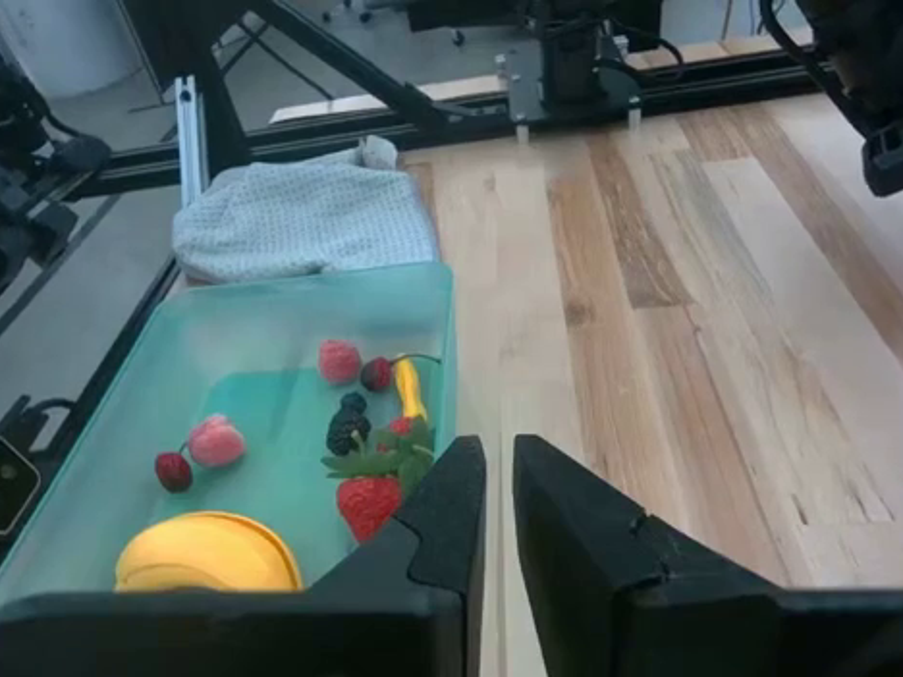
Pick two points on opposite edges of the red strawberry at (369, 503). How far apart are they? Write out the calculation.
True size ≈ 2.5 cm
Edges: (344, 516), (400, 489)
Size in pixels = sqrt((400 - 344)^2 + (516 - 489)^2) = 62 px
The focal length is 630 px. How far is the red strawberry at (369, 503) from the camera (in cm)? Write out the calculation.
Distance = focal length * true size / size in pixels = 630 * 2.5 / 62 = 25.4 cm
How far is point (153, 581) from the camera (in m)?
0.289
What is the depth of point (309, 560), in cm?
31.5
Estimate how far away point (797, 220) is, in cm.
45.4
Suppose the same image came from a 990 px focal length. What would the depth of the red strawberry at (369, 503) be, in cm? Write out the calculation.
Distance = focal length * true size / size in pixels = 990 * 2.5 / 62 = 39.9 cm
